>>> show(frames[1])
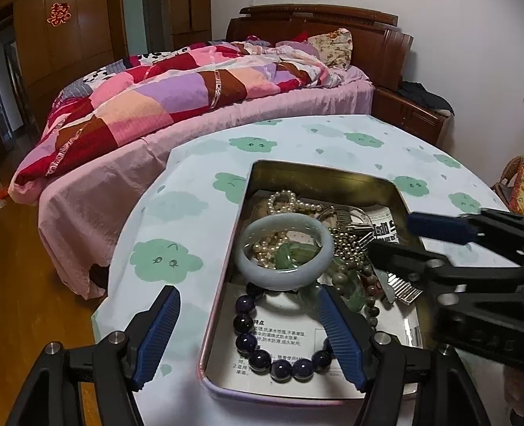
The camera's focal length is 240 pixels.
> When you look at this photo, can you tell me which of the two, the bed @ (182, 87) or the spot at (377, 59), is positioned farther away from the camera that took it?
I'd go with the spot at (377, 59).
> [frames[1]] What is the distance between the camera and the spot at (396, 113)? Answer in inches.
The camera is 52.6 in from the spot at (396, 113).
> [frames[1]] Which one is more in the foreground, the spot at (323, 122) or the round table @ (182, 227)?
That would be the round table @ (182, 227).
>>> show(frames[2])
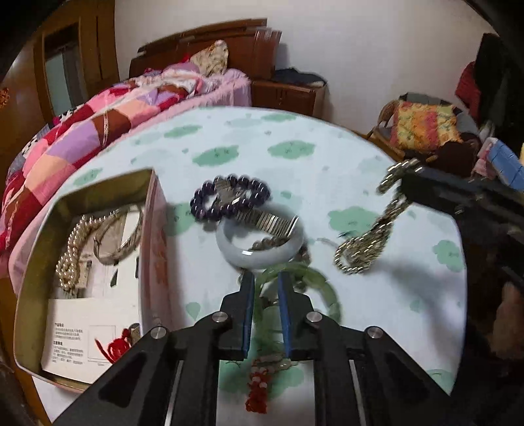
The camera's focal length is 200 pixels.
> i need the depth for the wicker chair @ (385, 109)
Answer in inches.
It's about 34.6 in away.
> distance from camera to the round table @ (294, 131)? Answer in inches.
The camera is 12.3 in from the round table @ (294, 131).
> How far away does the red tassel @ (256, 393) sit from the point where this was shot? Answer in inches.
3.5 in.
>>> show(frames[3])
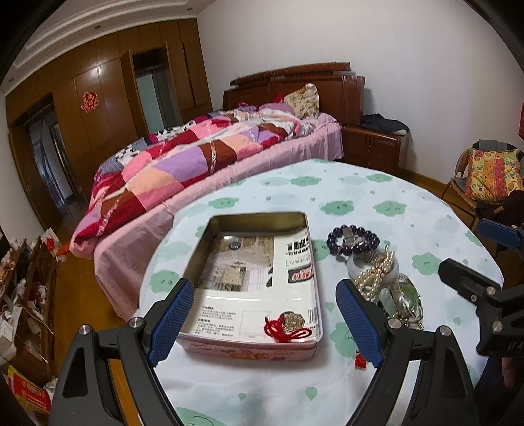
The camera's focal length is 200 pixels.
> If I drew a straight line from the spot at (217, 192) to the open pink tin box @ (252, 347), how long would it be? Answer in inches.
It's about 14.8 in.
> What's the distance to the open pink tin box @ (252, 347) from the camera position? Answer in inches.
That's 5.9 in.
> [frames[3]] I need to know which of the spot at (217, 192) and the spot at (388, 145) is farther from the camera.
Looks like the spot at (388, 145).
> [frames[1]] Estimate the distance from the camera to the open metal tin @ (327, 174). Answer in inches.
Its depth is about 9.1 in.
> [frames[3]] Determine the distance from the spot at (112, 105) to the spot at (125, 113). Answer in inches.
roughly 11.3 in
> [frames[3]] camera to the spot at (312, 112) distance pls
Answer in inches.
It's about 60.3 in away.
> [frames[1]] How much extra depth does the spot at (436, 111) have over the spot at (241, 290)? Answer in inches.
Approximately 39.5 in.
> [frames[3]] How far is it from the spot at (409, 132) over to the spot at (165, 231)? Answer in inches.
Approximately 77.1 in.
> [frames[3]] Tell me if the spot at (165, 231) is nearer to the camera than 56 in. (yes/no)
yes
